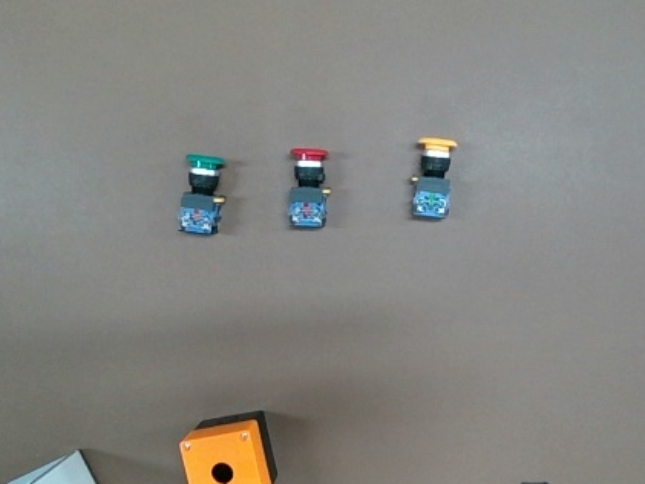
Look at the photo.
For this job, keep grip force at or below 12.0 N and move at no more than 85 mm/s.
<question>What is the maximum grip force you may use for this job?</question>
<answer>The maximum grip force is 12.0 N.</answer>
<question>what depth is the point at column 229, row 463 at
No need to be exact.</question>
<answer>about 23 in</answer>
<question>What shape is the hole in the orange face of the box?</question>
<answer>The hole is round.</answer>
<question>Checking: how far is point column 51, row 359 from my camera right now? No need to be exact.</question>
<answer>about 26 in</answer>
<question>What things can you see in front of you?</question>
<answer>Three push buttons, an orange-and-black box, a pale angular object, a dark sliver at the bottom edge</answer>
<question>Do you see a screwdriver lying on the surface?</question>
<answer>No, there is no screwdriver in view.</answer>
